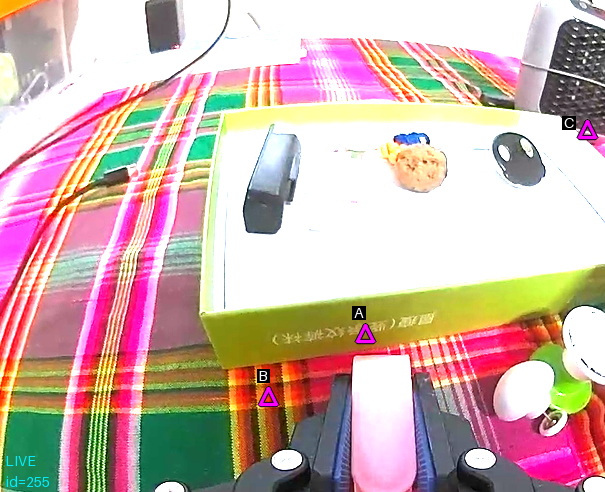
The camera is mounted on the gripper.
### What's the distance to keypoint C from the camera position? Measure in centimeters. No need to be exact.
26

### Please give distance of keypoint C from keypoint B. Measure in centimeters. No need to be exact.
33

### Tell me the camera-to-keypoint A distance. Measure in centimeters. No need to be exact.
13

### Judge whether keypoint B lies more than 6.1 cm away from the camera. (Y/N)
Y.

